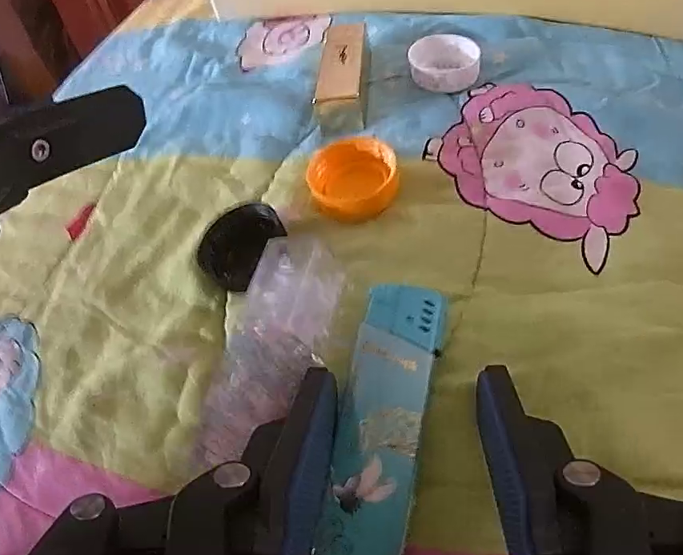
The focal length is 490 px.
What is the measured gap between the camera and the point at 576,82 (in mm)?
183

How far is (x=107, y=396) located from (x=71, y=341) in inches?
1.18

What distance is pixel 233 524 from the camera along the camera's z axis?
2.88 inches

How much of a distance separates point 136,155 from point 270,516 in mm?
182

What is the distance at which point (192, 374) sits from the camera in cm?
14.5

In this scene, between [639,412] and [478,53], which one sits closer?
[639,412]

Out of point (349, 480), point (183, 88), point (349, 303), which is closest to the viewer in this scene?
point (349, 480)

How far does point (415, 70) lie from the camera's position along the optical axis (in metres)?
0.190

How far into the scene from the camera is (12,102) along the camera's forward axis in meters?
0.505

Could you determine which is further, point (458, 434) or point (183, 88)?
point (183, 88)

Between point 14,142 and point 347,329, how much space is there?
0.339ft

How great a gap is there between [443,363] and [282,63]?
0.555 feet

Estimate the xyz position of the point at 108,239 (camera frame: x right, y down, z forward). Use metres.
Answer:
(-0.095, -0.014, 0.183)

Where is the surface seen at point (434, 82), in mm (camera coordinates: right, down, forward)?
(37, -80, 188)

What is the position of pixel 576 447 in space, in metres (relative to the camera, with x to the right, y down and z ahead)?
(0.059, 0.045, 0.110)

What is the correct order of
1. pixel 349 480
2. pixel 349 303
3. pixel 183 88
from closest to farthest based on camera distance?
pixel 349 480 < pixel 349 303 < pixel 183 88

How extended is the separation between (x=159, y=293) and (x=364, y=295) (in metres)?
0.073

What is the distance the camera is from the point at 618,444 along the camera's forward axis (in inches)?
4.22

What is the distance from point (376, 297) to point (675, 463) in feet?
0.309

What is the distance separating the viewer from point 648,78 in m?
0.178

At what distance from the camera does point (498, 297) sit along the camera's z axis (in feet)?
0.454

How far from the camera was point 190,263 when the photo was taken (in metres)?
0.168

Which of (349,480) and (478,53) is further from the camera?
(478,53)
